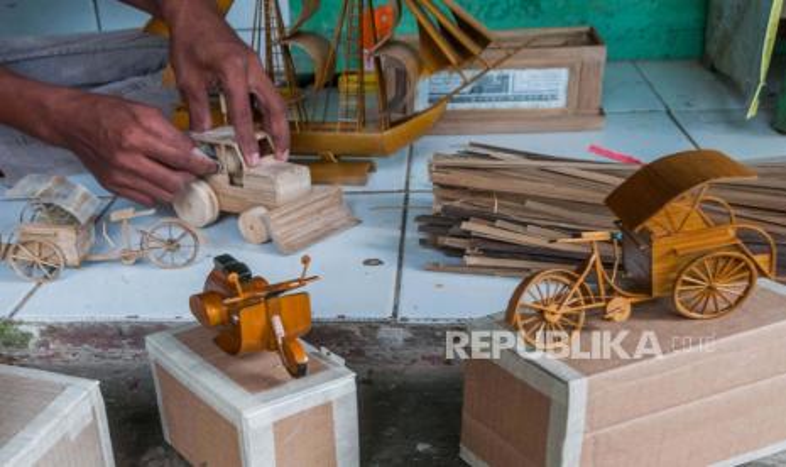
- Estimate how far from the lens the spot at [758, 381] is. (in meters) Roughly is fine.
- 1.0 meters
- The miniature ship hull at pixel [365, 137] is how far from the camera (meters)? Roughly is fine.
- 1.3 meters
- Which is closer: the spot at [291, 322], the spot at [442, 83]?
- the spot at [291, 322]
- Give me the range from the camera to the spot at [590, 76]. (in meters) Roughly is fine.
- 1.5 meters
- Can you measure the miniature ship hull at pixel [365, 137] to the spot at [590, 76] (meters)? Roughly is fine.
- 0.3 meters
